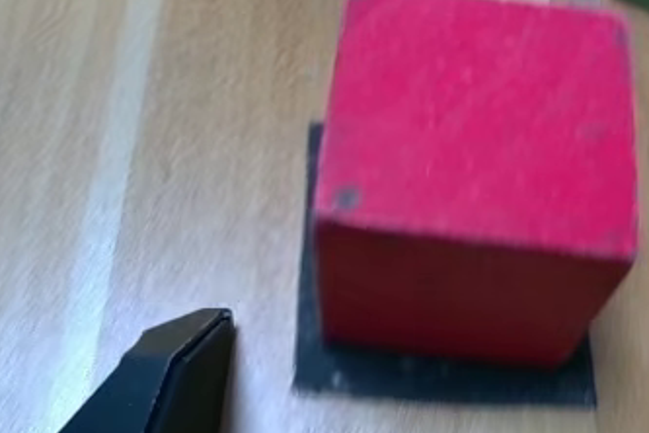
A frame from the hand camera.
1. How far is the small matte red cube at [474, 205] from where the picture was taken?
about 9.3 cm
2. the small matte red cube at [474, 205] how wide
about 3.9 cm
